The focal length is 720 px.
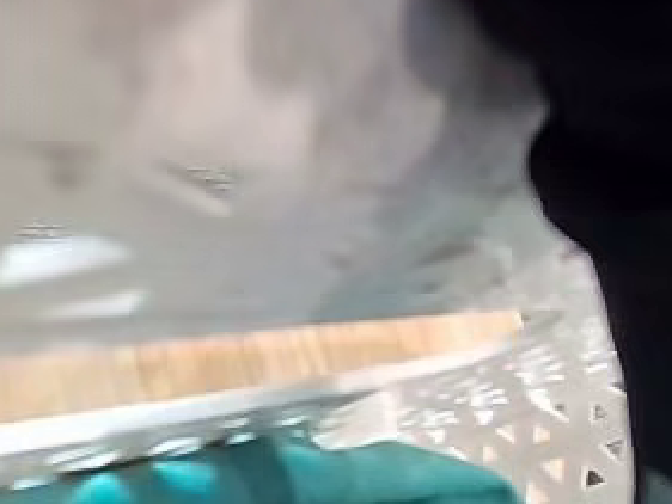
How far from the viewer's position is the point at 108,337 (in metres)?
0.091

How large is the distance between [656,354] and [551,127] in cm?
2.7

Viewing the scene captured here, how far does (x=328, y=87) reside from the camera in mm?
67

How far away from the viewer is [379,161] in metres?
0.076

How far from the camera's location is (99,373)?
9.4cm

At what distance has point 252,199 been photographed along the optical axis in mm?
76

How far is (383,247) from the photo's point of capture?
3.60 inches

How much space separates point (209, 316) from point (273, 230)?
0.065 feet

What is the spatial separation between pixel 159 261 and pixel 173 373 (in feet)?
0.050

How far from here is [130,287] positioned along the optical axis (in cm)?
8.4

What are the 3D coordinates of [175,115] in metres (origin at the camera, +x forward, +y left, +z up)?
(0.064, 0.014, 0.012)

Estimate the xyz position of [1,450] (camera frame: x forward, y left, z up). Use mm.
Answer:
(94, 42, -25)

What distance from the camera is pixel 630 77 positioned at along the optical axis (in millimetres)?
51

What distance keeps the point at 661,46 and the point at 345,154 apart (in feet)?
0.112

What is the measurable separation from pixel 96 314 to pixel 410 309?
38 millimetres

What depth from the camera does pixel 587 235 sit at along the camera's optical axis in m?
0.060

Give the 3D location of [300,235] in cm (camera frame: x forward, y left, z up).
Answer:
(8.5, 0.4, 0.2)
